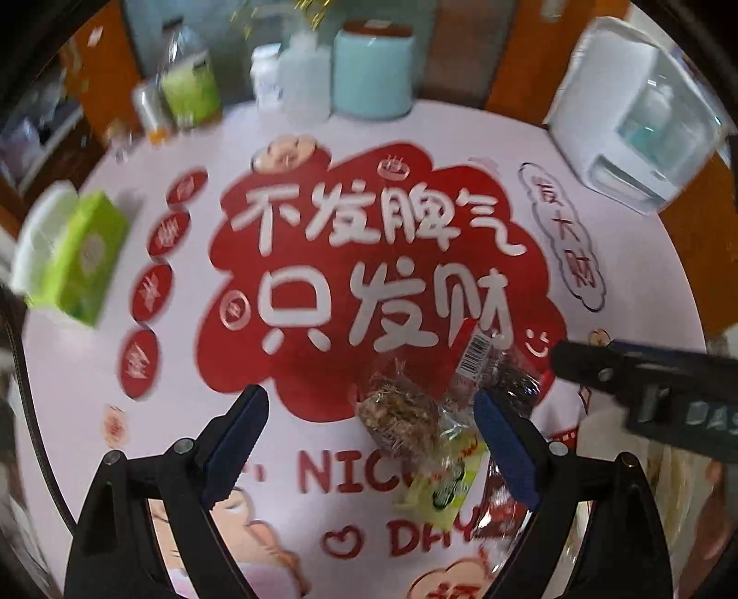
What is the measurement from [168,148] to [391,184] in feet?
1.13

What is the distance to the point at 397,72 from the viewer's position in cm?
24.8

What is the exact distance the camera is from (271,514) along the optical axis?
0.15 metres

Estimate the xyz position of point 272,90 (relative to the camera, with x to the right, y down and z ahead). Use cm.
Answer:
(-12.6, -29.6, 27.6)

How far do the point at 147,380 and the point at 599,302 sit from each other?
0.45 meters

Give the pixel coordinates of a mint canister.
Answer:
(374, 74)

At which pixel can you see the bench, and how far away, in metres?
(461, 129), 0.328 metres

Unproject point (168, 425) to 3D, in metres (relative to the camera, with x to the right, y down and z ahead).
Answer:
(-0.154, 0.087, 0.168)

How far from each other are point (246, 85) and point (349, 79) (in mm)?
194

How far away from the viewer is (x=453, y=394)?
193 mm

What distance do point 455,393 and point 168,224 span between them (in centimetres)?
31.8

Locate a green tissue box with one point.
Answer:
(79,258)

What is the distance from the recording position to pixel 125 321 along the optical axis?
0.20 meters

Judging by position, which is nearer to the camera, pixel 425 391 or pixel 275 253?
pixel 425 391

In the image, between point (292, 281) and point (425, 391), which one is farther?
point (292, 281)

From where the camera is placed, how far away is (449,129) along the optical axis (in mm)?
325

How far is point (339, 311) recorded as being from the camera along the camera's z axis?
0.698 ft

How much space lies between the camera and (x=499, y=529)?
150 millimetres

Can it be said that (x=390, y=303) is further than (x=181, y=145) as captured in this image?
No

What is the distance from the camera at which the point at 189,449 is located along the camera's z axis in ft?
0.22
